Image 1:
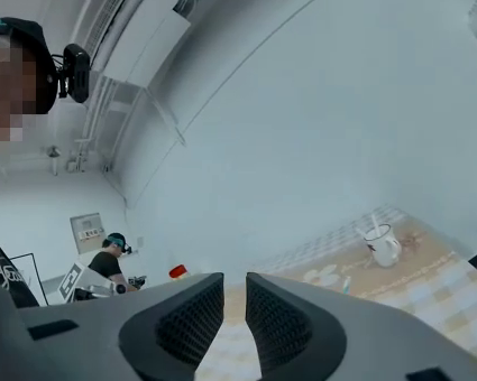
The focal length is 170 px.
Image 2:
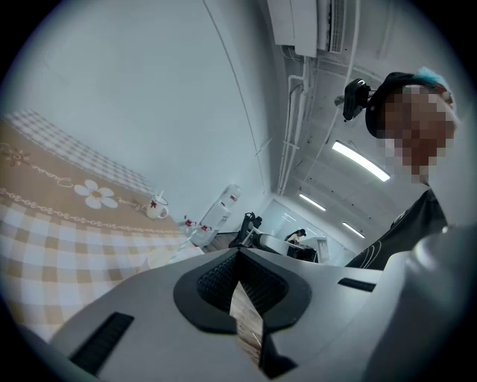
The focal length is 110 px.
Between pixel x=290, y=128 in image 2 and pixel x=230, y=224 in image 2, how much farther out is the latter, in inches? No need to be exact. 47in
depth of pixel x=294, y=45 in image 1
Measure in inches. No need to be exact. 33in
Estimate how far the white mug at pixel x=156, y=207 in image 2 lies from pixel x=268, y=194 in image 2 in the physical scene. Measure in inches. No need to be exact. 139in
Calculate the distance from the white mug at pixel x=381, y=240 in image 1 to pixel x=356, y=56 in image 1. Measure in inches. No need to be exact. 38in
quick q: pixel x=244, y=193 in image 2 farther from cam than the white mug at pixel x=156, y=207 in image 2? yes
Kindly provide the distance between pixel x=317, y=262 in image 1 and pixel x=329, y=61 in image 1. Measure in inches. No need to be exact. 41in
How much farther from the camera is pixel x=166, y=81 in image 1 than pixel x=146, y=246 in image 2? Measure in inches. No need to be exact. 43in
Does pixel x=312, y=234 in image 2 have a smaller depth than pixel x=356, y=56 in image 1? no
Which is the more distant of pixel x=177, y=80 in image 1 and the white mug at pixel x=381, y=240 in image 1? pixel x=177, y=80 in image 1
